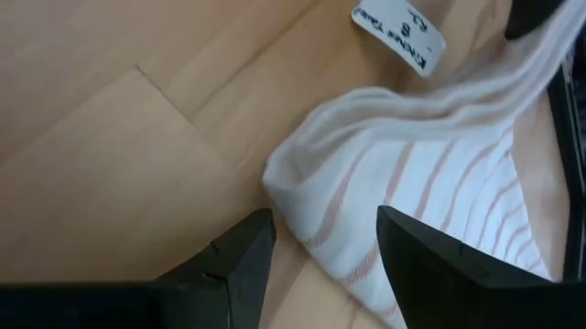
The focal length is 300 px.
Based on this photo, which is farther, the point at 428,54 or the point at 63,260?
the point at 428,54

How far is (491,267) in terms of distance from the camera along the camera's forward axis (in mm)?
63

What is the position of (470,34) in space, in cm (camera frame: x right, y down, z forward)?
(14.9, -11.2, 24.8)

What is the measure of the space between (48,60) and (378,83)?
13.7 cm

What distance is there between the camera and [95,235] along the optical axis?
74mm

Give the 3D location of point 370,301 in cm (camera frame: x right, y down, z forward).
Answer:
(3.6, 6.5, 14.1)

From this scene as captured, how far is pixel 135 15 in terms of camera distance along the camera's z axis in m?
0.08

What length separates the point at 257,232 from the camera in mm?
84

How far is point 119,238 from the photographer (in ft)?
0.25

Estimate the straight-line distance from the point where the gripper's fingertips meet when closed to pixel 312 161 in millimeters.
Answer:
23

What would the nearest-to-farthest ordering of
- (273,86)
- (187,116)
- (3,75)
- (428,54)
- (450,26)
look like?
(3,75) → (187,116) → (273,86) → (428,54) → (450,26)

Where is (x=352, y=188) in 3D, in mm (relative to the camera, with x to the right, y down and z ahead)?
(25, 10, 130)

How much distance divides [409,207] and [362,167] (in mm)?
46

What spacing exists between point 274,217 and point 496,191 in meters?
0.23

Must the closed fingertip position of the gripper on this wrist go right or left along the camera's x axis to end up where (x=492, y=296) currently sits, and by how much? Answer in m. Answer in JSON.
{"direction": "right", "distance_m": 0.024}

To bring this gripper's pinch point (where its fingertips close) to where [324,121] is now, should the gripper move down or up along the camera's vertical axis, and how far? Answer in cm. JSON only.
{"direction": "up", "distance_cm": 3.8}

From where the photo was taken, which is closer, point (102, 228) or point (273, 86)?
point (102, 228)

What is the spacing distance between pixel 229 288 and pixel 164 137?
47mm

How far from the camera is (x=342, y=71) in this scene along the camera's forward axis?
138mm

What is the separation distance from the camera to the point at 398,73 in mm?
171

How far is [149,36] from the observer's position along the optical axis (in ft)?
0.27

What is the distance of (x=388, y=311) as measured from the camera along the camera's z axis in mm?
150

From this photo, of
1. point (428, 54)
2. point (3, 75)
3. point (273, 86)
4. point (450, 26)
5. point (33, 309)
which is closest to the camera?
point (33, 309)

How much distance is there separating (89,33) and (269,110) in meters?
0.06

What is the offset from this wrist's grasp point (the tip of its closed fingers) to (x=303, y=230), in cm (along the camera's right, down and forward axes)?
(-0.7, 0.6, 0.5)

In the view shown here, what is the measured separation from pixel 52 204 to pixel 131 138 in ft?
0.08

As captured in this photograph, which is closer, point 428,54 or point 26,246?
point 26,246
